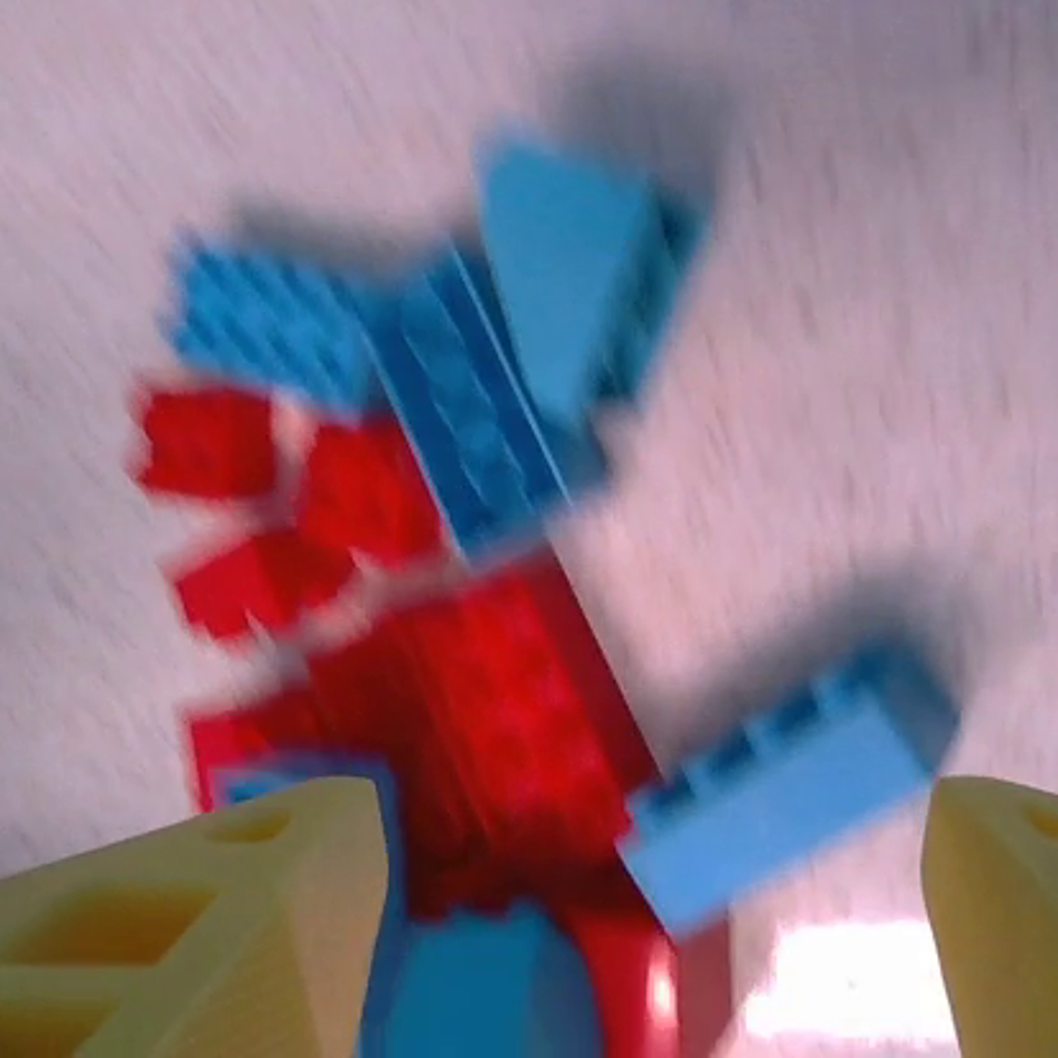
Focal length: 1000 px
(1) How wide do my fingers need to spread to hold the light blue brick? I need it in millimeters. Leave out the unit.
Solution: 26
(2) Give me the longest visible dimension of the light blue brick. I need it in millimeters. Leave out the unit.
Solution: 72
(3) How far does the light blue brick lie from the point of view of this shot? I need it in millimeters. Leave out the unit.
Solution: 181
